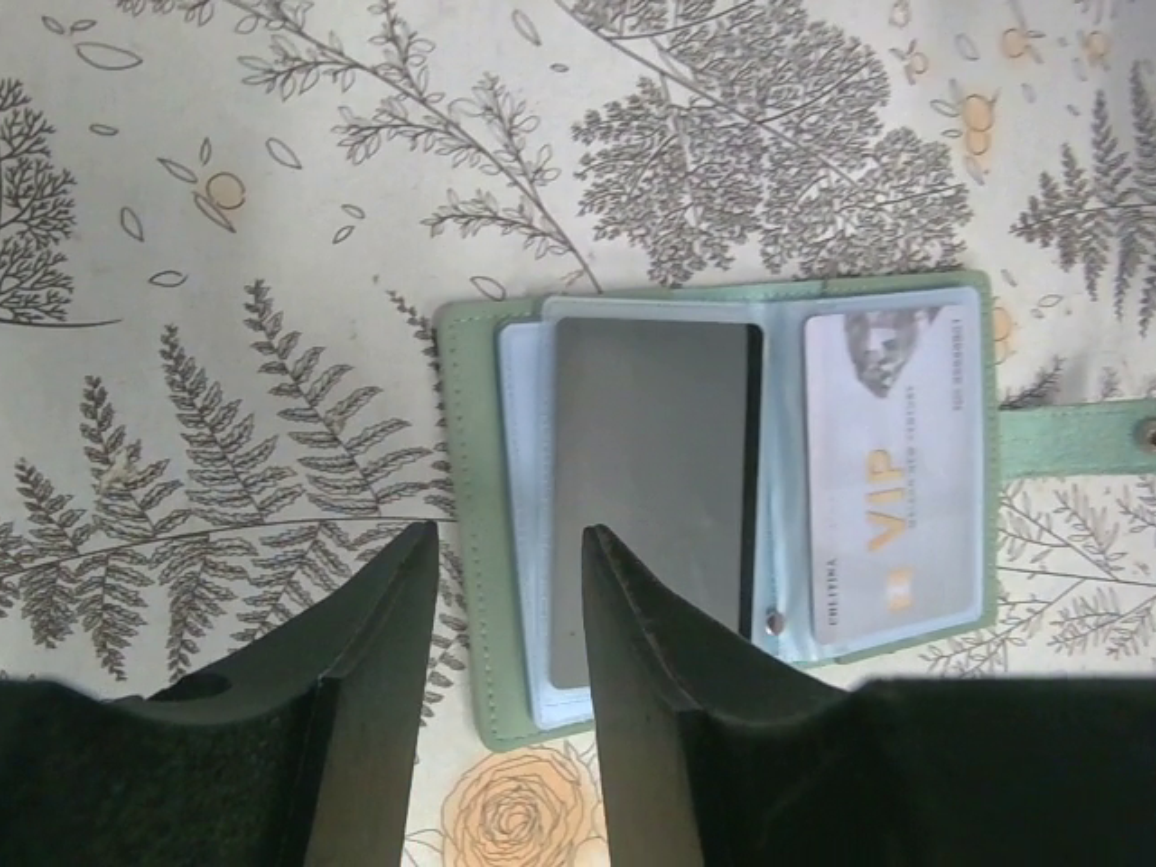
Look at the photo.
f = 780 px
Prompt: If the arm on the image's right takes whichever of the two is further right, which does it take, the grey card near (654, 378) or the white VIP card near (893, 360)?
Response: the white VIP card

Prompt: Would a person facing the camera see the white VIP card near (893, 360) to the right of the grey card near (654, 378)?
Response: no

